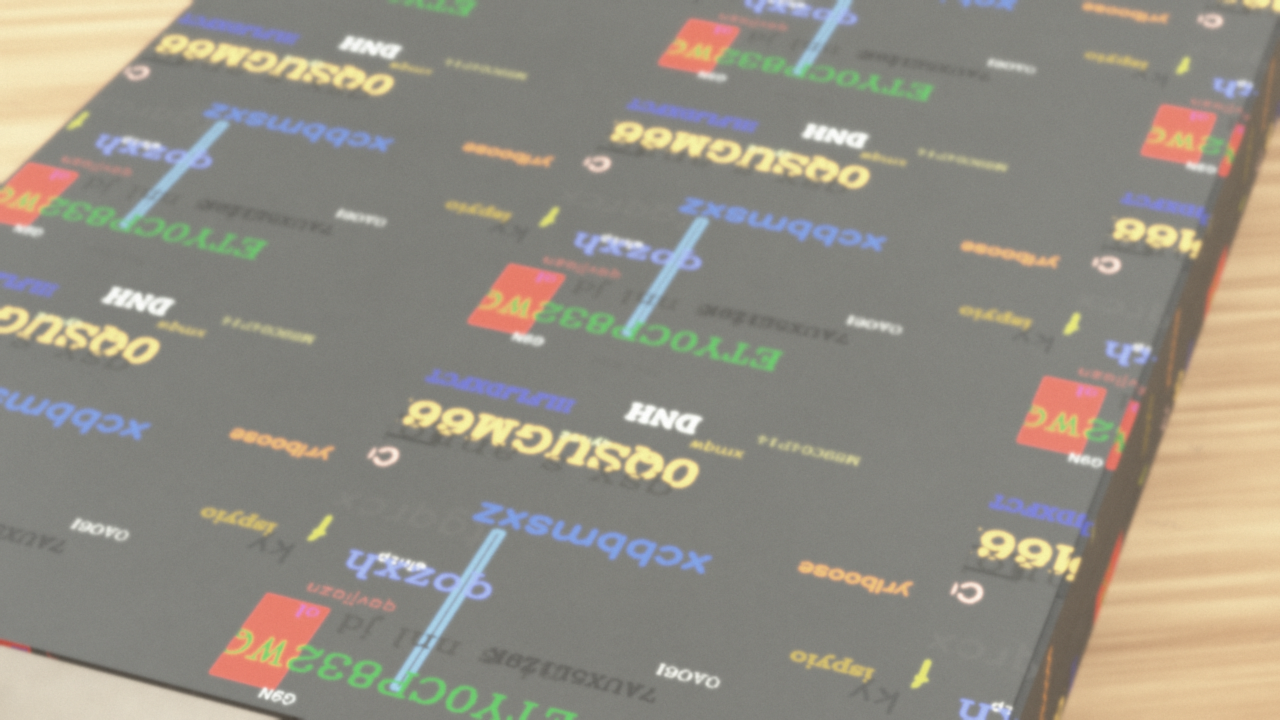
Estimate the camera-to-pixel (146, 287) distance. 374 mm
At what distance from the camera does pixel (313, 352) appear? 362 mm
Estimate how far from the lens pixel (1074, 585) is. 331 mm
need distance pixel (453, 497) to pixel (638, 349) 38 mm
